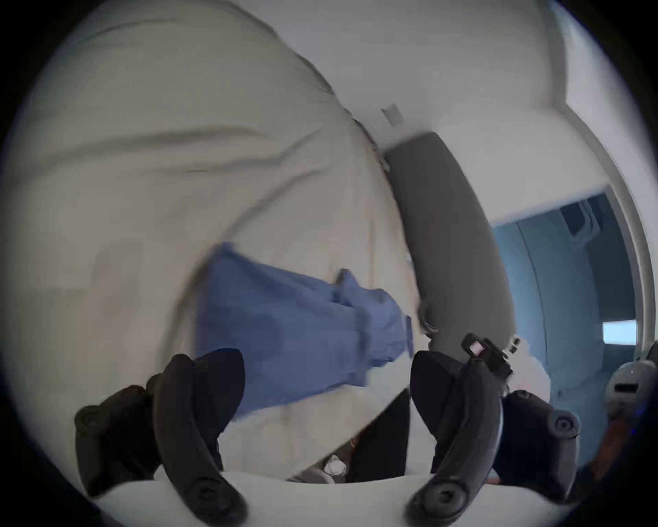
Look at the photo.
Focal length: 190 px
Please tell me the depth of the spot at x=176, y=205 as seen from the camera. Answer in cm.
14.3 cm.
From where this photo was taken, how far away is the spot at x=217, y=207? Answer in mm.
184 mm.
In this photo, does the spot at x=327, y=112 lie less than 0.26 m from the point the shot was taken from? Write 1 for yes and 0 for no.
0
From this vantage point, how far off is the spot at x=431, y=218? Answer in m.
1.020 m.
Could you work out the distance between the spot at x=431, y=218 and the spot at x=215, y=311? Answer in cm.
115.6 cm.
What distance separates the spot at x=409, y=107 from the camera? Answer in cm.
95.9 cm.
